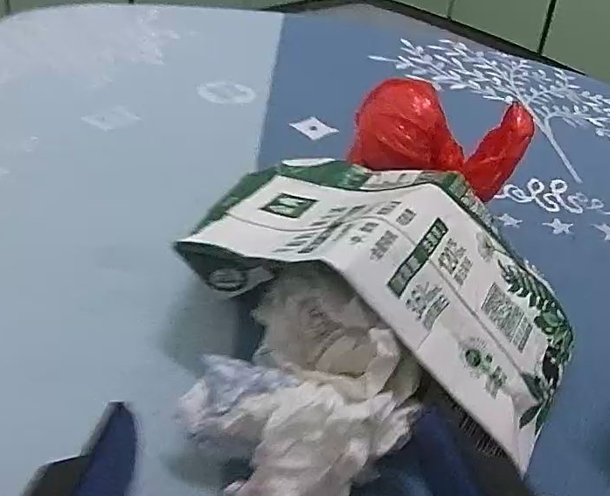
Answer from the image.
How much is the distance from point <465, 261> to point <312, 245>?
A. 4.4 cm B. 2.4 cm
A

Where along the depth axis is point <18, 272>, counting from the camera?
A. 27.9 cm B. 17.1 cm C. 45.5 cm
B

I want to know how far point <465, 261> is from the camera.
A. 14.5 cm B. 27.2 cm C. 7.7 cm D. 4.1 cm
A

Need to know the nearer one: point <351, 11> or point <393, 471>.
A. point <351, 11> B. point <393, 471>
B

Point <128, 191> is less than 10 cm from camera, true?
A. Yes B. No
B

